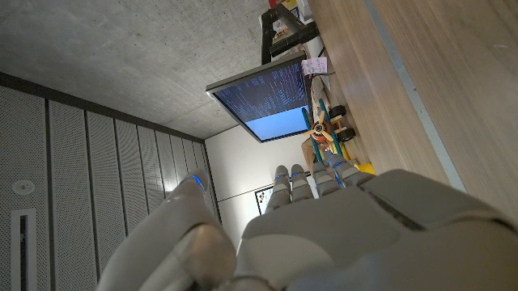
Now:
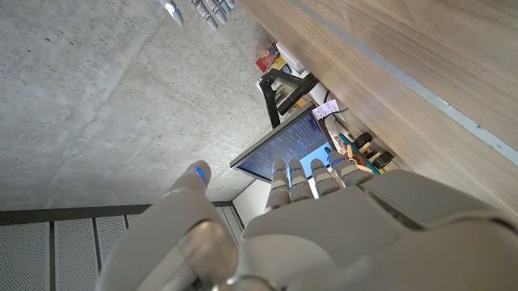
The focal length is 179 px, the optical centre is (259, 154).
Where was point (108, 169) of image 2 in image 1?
[69, 49]
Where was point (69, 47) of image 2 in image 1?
out of view
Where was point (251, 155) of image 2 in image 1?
[230, 86]
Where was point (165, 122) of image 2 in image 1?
[148, 20]
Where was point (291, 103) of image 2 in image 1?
[286, 46]
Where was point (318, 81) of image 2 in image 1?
[319, 33]
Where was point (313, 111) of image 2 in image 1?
[303, 62]
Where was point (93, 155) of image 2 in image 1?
[51, 23]
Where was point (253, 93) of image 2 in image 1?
[254, 30]
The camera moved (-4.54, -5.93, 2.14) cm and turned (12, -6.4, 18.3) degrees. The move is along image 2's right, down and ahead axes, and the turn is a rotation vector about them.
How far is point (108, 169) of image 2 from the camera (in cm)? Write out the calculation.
Match in image 1: (69, 49)
Lens distortion: small, but non-square pixels can throw off triangulation
Depth ≈ 112.4 cm
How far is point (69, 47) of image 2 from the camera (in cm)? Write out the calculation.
Match in image 1: out of view, so can't triangulate
Depth ≈ 65.1 cm
